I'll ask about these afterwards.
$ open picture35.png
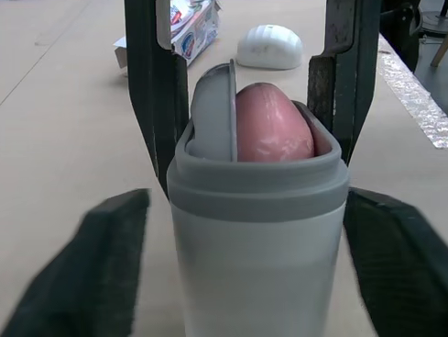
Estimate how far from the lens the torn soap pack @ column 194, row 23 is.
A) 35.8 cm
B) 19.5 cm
A)
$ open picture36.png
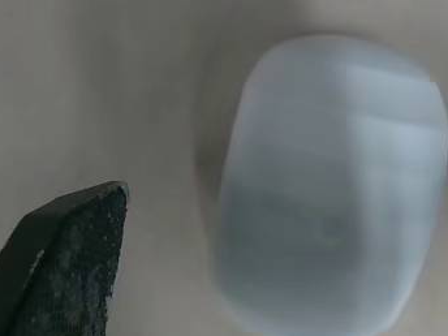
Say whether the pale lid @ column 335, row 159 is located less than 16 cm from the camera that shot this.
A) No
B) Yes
B)
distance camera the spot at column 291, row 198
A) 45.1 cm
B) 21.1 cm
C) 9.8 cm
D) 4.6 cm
C)
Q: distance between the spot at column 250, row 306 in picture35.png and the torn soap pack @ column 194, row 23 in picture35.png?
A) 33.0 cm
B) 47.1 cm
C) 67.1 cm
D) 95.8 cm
A)
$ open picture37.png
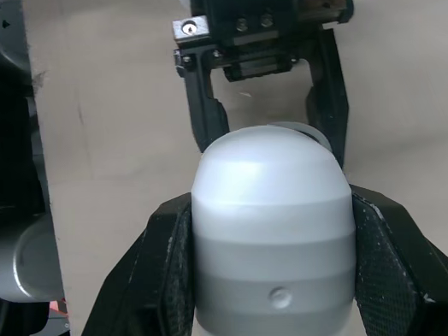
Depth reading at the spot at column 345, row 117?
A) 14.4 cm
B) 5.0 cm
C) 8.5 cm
A)
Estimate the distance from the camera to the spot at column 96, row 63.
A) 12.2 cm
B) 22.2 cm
B)
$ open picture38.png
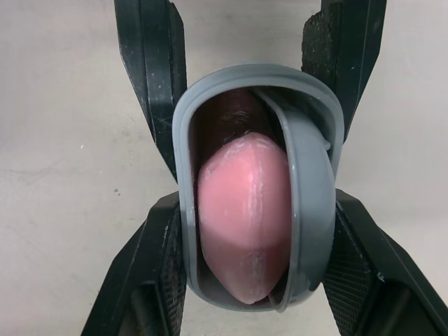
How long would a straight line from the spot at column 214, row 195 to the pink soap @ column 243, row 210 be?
0.8 cm
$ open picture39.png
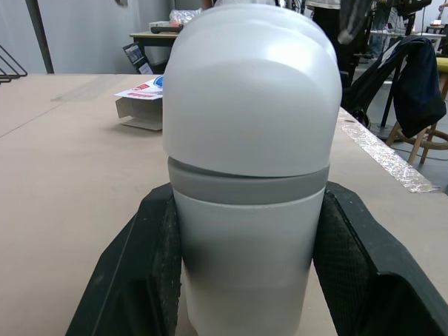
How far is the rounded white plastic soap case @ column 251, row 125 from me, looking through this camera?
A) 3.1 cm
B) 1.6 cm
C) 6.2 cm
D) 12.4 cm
C)
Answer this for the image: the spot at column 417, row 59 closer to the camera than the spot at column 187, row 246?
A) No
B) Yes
A)
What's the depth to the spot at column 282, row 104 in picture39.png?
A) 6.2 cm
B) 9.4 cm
A)
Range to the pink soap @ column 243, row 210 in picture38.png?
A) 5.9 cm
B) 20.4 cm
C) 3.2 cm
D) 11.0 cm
A)
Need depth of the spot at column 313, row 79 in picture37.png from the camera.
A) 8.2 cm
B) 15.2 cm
B)
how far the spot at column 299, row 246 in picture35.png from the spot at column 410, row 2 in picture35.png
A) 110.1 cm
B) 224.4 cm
A)
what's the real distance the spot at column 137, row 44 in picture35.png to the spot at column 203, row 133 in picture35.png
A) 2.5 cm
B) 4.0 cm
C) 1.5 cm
B)
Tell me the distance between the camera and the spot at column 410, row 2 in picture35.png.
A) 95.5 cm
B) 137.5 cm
A)
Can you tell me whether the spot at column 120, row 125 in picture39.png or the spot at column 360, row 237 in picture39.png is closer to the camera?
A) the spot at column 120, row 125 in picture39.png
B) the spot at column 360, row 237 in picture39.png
B)
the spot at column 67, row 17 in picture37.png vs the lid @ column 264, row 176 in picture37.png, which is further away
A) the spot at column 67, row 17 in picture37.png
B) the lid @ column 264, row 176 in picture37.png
A)
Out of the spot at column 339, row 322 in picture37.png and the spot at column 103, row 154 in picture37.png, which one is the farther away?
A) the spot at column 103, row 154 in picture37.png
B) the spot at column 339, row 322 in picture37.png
A)
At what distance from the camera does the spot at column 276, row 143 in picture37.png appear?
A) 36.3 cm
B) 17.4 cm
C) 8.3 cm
C)
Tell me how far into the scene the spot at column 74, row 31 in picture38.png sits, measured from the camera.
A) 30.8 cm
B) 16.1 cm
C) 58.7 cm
B)
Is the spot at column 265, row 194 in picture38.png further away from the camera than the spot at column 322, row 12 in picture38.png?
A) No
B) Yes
A)
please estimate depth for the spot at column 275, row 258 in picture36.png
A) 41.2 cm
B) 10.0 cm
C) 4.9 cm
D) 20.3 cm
B)
